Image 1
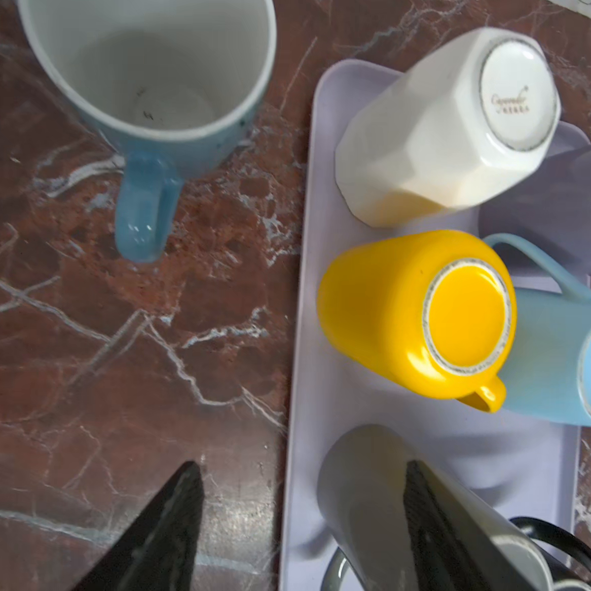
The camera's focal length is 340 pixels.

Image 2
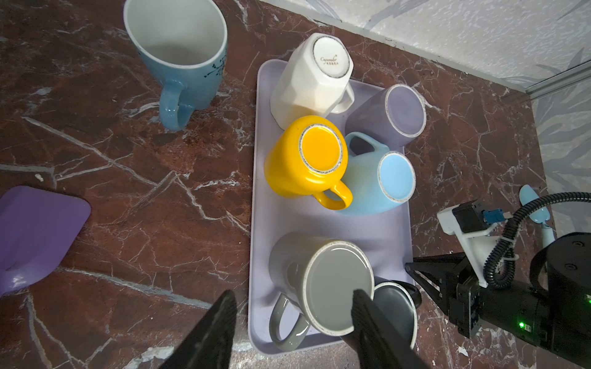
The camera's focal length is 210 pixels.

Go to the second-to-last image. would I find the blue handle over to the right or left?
right

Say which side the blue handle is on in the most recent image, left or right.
left

